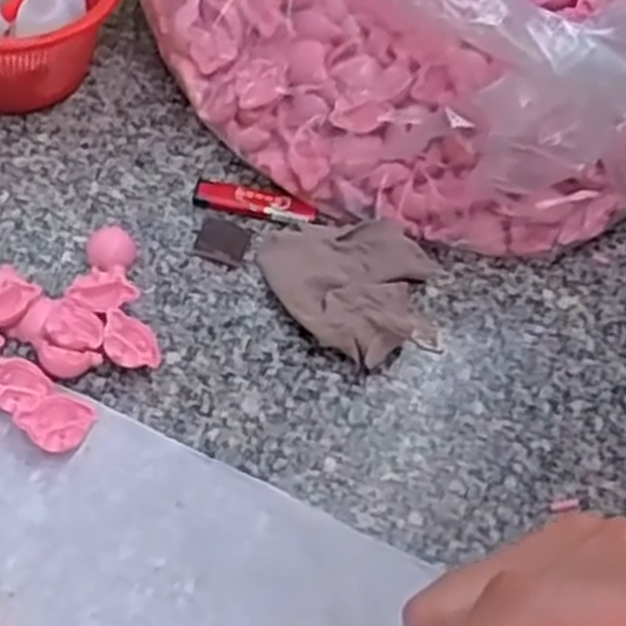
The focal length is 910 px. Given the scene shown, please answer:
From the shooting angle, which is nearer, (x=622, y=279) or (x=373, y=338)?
(x=373, y=338)

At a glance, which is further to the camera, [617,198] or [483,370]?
[617,198]

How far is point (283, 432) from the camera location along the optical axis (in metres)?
0.469

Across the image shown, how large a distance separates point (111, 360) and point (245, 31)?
0.740 feet

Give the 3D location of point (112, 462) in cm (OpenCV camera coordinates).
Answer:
(-9.8, 7.2, 43.8)

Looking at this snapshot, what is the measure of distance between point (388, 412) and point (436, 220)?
128mm

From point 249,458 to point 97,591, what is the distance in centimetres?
9.9

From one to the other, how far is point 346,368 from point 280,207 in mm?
115

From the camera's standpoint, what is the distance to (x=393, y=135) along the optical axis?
1.821ft

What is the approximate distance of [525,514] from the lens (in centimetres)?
46.6

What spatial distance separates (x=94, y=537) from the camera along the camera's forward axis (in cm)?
41.3

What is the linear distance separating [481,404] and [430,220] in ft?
0.384

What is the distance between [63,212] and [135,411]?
0.145 m

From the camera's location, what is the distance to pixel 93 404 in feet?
1.481

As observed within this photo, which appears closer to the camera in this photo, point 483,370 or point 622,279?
point 483,370

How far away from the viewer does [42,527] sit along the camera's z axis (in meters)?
0.411

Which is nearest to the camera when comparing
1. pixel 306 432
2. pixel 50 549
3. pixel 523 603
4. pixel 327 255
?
pixel 523 603

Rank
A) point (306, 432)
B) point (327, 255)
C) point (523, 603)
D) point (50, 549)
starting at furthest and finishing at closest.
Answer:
point (327, 255) → point (306, 432) → point (50, 549) → point (523, 603)

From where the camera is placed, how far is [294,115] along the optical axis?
0.553 meters

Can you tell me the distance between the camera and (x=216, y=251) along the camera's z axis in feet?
1.741

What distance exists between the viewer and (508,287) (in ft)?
1.837

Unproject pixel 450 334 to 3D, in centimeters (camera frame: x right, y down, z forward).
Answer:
(7.6, 1.2, 53.0)

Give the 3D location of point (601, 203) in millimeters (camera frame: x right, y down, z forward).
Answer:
(171, -66, 571)
